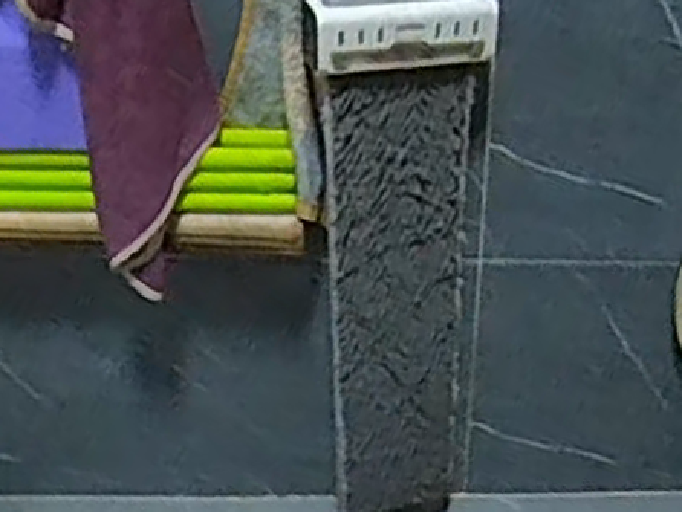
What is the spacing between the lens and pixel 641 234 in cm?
92.3

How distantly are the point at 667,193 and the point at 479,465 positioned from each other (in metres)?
0.340

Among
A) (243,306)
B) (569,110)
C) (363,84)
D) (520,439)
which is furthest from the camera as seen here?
(520,439)

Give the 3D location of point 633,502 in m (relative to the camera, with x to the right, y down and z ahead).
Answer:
(0.303, 0.254, 1.082)

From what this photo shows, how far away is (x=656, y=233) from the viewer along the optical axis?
3.027 feet

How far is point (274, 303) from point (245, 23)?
0.256 metres

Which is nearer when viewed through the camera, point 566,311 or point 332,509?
point 566,311

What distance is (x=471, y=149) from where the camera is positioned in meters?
0.853

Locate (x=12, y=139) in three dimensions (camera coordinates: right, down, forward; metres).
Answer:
(-0.245, -0.086, 0.840)

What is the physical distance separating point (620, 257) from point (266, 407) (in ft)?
1.182

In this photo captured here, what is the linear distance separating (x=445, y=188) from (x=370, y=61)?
5.28 inches

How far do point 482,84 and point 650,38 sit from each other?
14.1 cm

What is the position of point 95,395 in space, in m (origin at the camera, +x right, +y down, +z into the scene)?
(-0.234, 0.134, 1.042)

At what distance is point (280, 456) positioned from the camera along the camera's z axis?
1.066 meters

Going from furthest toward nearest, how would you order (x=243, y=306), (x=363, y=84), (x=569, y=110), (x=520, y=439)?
1. (x=520, y=439)
2. (x=243, y=306)
3. (x=569, y=110)
4. (x=363, y=84)

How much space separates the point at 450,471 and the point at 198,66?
1.507 ft

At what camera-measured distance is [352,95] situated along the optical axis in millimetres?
791

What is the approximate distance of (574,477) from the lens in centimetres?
108.3

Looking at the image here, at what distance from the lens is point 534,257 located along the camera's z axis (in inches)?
36.52

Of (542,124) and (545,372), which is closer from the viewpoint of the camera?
(542,124)

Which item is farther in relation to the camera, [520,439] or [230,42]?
[520,439]

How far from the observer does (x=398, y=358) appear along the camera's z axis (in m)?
0.936

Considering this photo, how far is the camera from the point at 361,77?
78.1 centimetres
